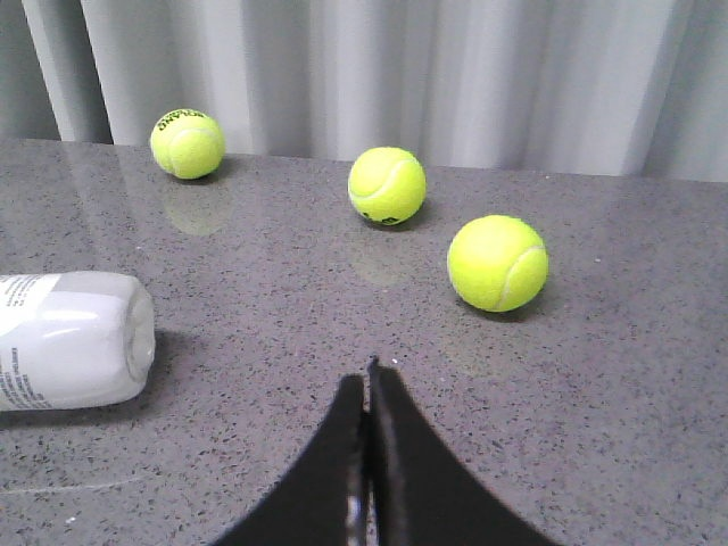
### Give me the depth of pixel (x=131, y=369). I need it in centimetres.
29.5cm.

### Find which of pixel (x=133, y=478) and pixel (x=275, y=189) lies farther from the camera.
Pixel (x=275, y=189).

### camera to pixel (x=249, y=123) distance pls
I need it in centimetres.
60.2cm.

